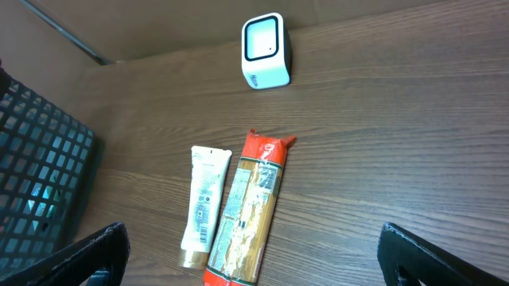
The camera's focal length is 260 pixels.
How far to go forward till I'm level with the white tube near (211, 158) in millimeters?
342 mm
how far sideways is the white tube from the tool tip
Measure in millimeters.
left by 77 mm
